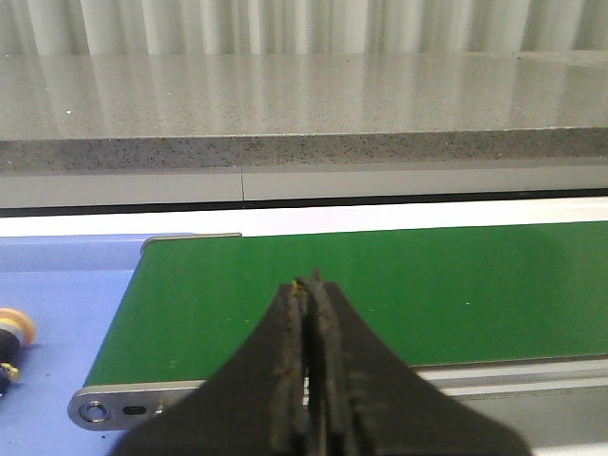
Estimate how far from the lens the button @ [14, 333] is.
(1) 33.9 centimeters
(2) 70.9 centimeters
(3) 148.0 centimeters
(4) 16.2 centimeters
1
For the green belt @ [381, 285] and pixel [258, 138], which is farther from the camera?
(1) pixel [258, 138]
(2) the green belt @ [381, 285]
1
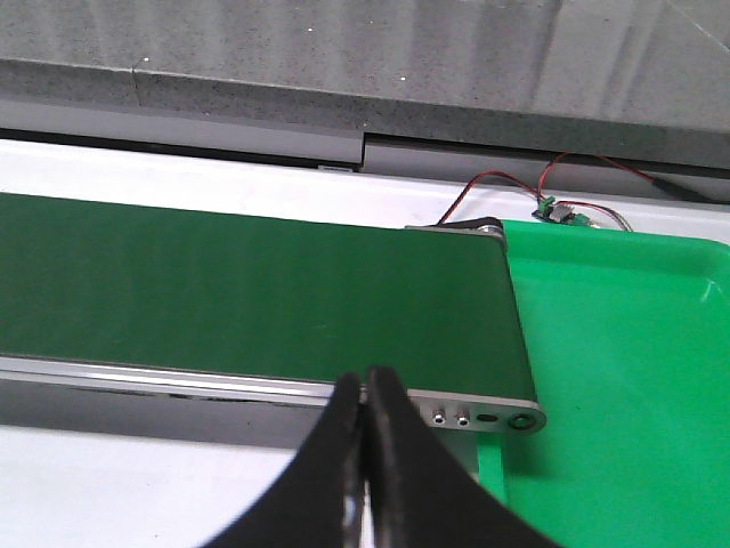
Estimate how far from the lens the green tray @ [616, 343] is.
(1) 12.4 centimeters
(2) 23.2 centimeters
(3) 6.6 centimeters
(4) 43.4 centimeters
4
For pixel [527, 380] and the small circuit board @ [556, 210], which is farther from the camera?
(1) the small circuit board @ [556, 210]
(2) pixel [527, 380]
1
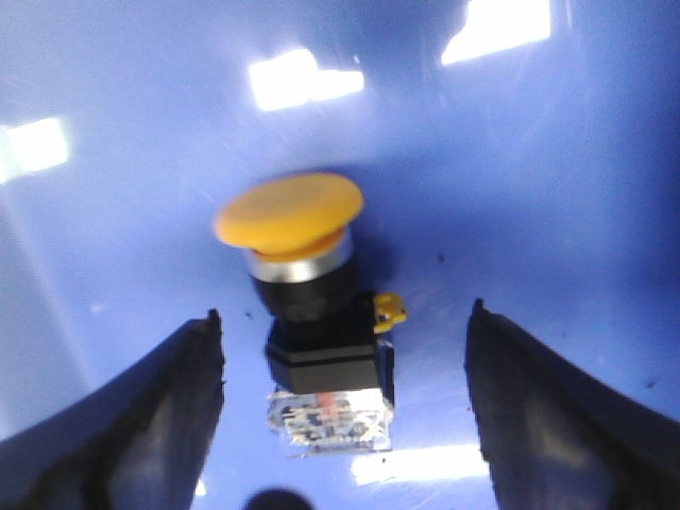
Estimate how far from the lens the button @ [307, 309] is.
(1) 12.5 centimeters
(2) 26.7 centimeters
1
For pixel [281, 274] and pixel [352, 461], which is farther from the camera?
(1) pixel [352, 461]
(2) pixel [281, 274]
1
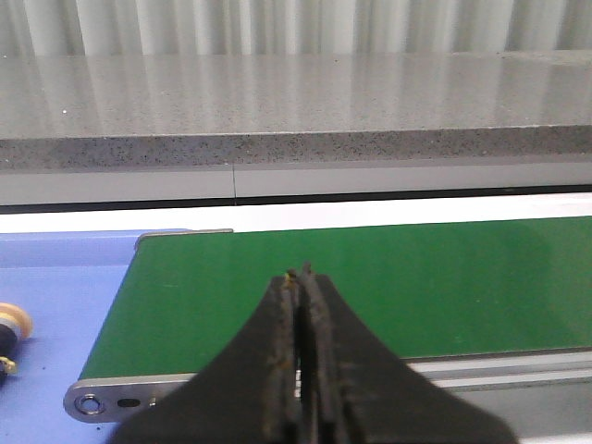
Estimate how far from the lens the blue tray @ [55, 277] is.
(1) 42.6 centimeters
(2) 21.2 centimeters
1
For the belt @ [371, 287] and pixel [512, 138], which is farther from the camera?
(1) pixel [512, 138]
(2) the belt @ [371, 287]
1
